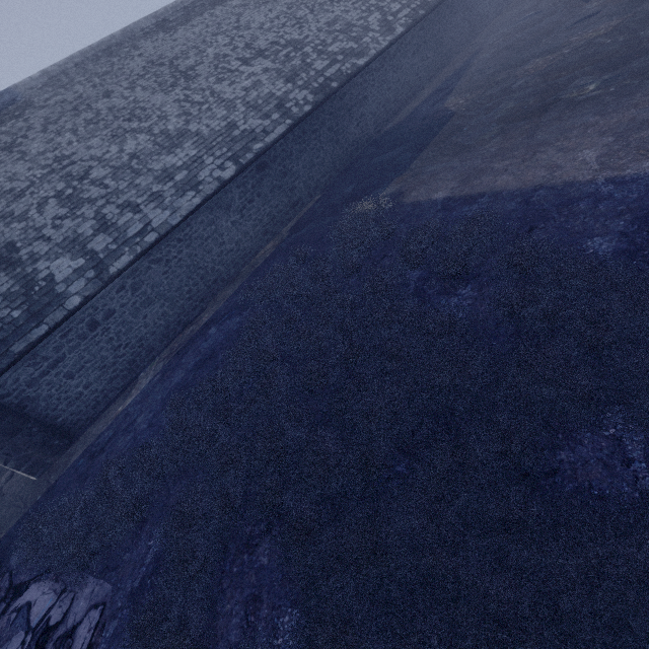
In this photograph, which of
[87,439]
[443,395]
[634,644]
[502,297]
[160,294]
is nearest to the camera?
[634,644]

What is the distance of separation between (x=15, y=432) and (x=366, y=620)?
1084 cm

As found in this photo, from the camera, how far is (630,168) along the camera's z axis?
21.1ft

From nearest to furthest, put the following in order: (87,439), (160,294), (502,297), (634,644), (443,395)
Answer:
(634,644) → (443,395) → (502,297) → (87,439) → (160,294)

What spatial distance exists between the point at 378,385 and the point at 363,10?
20587 mm

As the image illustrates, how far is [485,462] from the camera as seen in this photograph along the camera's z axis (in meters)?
3.96

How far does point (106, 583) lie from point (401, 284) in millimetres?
8175

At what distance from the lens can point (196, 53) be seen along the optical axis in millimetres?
14406

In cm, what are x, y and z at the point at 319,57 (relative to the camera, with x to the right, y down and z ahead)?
(-21, -1232, 1496)

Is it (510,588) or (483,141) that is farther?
(483,141)

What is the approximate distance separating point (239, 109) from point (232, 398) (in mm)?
12204

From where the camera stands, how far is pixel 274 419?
6.22m

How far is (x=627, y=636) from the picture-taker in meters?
2.57

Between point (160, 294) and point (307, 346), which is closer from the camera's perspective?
point (307, 346)

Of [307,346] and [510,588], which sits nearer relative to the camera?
[510,588]

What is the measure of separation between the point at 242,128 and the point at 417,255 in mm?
9897

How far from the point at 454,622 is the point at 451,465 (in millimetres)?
1519

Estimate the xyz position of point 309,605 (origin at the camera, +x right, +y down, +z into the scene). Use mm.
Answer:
(-165, 3167, 3652)

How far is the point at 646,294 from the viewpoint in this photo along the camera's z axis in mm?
4250

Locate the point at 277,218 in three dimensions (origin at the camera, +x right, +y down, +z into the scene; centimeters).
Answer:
(-200, -451, 1380)

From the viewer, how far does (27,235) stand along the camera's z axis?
34.1 ft

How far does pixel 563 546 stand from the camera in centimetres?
319

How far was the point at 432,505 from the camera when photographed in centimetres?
386
